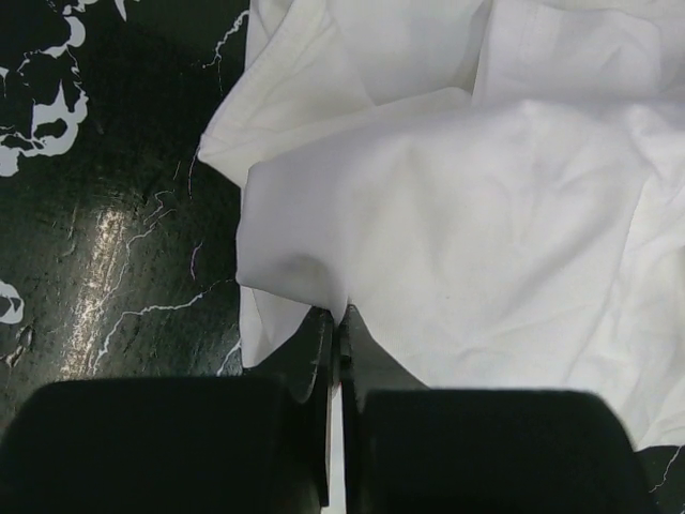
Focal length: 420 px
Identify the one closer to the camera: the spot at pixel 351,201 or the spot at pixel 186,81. The spot at pixel 351,201
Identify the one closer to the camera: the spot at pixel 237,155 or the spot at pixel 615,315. The spot at pixel 237,155
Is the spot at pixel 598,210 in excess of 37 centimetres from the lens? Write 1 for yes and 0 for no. 0
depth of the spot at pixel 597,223 17.3 centimetres
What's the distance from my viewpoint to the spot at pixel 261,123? 16.0 centimetres
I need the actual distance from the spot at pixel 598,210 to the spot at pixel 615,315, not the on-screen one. 5.9 centimetres
